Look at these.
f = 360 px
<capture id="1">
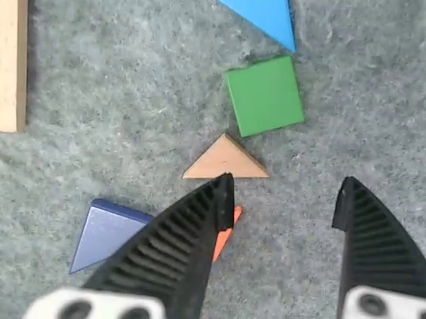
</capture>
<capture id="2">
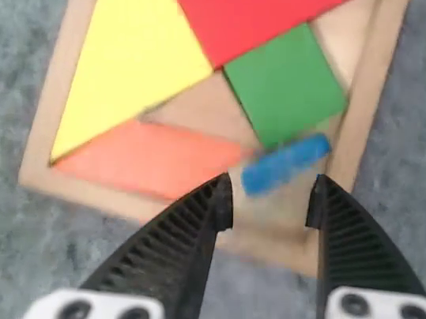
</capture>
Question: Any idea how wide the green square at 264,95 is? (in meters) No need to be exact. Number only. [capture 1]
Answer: 0.04

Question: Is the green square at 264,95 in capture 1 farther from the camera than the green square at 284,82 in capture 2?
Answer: Yes

